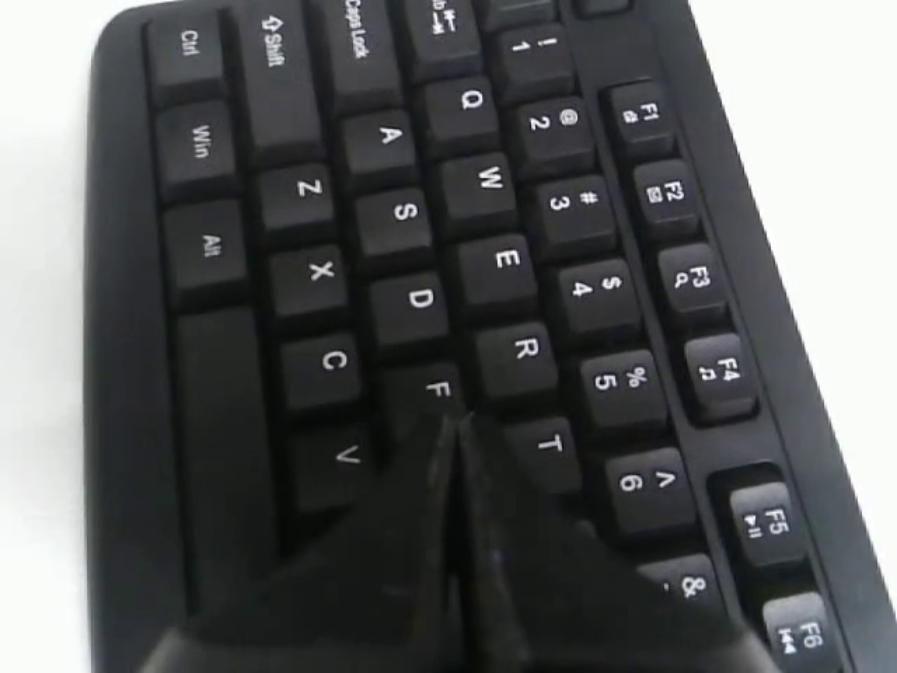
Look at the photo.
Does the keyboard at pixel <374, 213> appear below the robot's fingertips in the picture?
No.
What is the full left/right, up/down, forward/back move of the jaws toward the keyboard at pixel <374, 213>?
Left by 1.6 centimetres, up by 4.2 centimetres and forward by 4.0 centimetres.
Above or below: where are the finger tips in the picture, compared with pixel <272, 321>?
Below.
